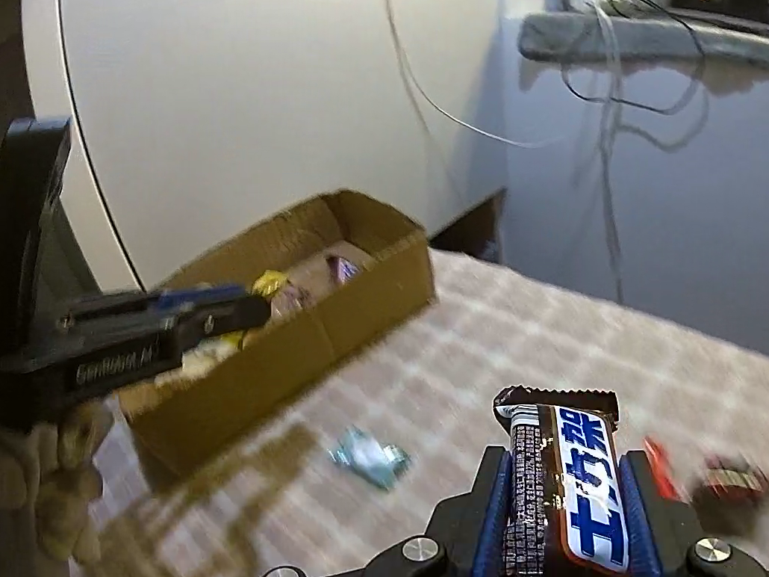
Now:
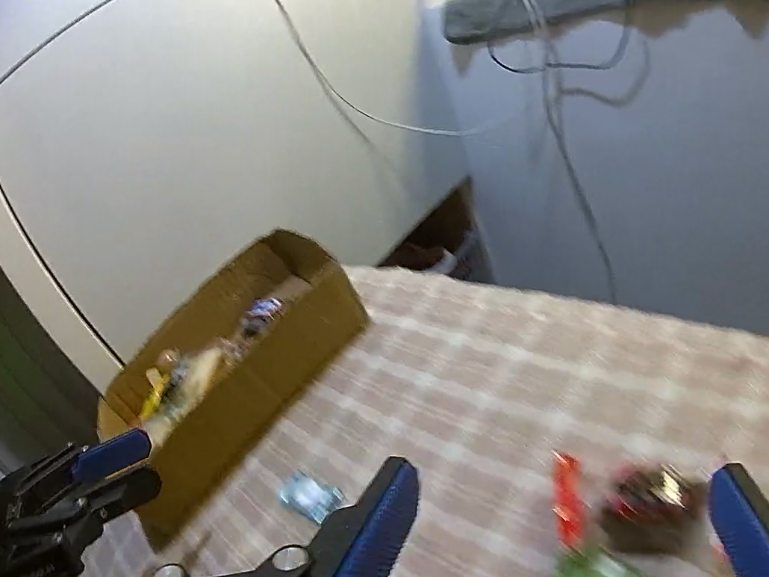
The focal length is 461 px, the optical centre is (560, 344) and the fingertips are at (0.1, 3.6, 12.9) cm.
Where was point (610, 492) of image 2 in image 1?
[704, 475]
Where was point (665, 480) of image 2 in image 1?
[748, 469]
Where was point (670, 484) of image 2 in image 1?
[752, 473]
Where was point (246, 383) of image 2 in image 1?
[311, 331]
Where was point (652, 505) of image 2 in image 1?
[742, 488]
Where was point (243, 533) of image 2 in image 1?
[279, 485]
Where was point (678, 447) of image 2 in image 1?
[742, 448]
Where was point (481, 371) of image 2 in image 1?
[558, 361]
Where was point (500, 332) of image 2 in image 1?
[575, 329]
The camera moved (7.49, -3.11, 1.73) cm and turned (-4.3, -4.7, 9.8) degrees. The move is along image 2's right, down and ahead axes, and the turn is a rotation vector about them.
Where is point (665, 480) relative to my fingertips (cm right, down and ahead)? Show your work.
Same point in image 1: (748, 469)
Lens distortion: too large to triangulate
Depth: about 19.2 cm
Right of the camera: about 4.6 cm
Down from the camera: about 5.9 cm
From the fingertips = (right, down, depth) - fingertips = (4.6, 5.9, 19.2) - (0.1, 3.6, 12.9) = (4.5, 2.3, 6.3) cm
Between the fingers? no
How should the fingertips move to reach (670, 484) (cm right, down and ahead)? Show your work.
Same point in image 1: (752, 473)
Lens distortion: too large to triangulate
Depth: about 19.0 cm
Right of the camera: about 4.8 cm
Down from the camera: about 6.1 cm
From the fingertips = (right, down, depth) - fingertips = (4.8, 6.1, 19.0) - (0.1, 3.6, 12.9) = (4.7, 2.5, 6.1) cm
Between the fingers? no
